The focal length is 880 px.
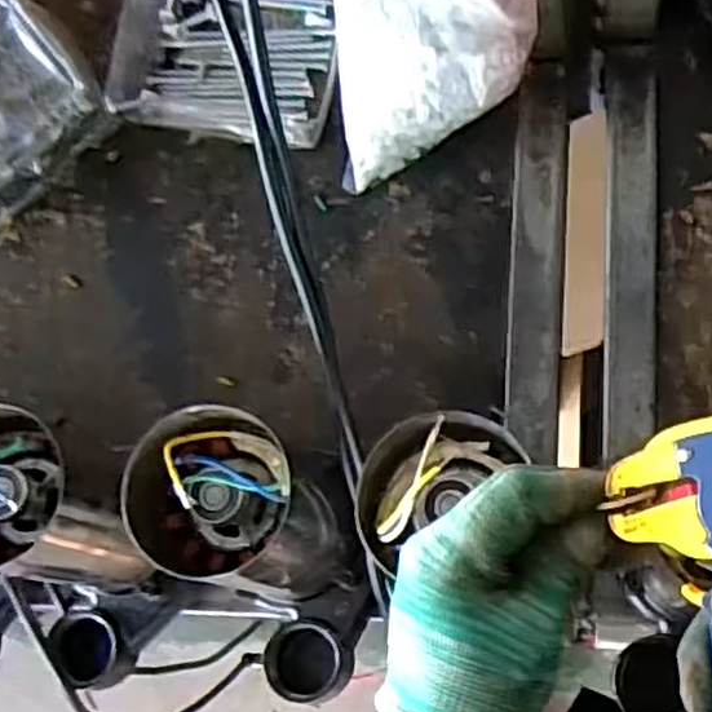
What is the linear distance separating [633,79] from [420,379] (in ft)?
0.878

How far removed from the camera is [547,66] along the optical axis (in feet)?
2.248

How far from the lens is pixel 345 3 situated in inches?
26.36

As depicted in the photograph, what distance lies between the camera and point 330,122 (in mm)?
717

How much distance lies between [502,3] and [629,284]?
7.73 inches

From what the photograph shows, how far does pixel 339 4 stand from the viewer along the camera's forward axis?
26.56 inches

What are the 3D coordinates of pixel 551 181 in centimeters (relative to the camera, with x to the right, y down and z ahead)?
(14.3, -12.1, 66.3)

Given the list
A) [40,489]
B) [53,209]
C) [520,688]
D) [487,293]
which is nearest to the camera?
[520,688]

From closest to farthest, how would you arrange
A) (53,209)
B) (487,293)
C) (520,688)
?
1. (520,688)
2. (487,293)
3. (53,209)

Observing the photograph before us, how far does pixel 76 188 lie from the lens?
2.552 ft

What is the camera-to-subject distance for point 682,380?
586 millimetres

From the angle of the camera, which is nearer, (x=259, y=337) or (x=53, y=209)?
(x=259, y=337)

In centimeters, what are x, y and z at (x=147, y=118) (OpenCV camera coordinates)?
(-15.6, -17.6, 76.8)

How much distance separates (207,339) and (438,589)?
0.408m

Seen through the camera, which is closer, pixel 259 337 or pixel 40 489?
pixel 40 489

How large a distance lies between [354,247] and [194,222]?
0.132m

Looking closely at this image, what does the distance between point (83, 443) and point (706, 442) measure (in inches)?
19.71

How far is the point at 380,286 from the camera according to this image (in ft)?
2.229

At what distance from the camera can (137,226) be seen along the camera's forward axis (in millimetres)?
745

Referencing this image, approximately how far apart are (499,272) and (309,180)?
0.169 metres

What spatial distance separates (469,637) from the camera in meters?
0.329

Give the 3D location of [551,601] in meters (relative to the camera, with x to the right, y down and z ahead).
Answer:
(0.080, 0.099, 0.341)
